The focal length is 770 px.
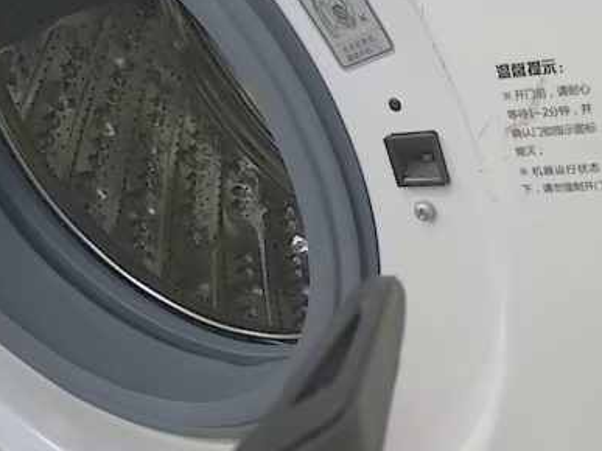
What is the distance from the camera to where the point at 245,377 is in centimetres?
49.1

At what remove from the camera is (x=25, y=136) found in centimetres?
58.7

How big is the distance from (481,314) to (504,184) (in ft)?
0.252

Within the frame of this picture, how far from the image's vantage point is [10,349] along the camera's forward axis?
0.535 m

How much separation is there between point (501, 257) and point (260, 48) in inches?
4.76

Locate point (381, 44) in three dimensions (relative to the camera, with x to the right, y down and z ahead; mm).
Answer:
(28, -64, 272)

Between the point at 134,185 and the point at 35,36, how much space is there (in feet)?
0.502

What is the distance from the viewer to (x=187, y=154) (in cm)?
75.3

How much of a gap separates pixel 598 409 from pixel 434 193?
10.4 cm

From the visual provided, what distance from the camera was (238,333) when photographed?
1.829 feet

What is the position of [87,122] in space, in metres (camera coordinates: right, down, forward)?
(-0.167, -0.085, 0.694)

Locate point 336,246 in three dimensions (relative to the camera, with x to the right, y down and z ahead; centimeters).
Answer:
(1.6, 1.0, 33.2)

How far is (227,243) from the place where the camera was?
732mm

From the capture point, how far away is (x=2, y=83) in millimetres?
566

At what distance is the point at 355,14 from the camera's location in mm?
272

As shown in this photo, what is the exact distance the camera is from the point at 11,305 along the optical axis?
20.78 inches
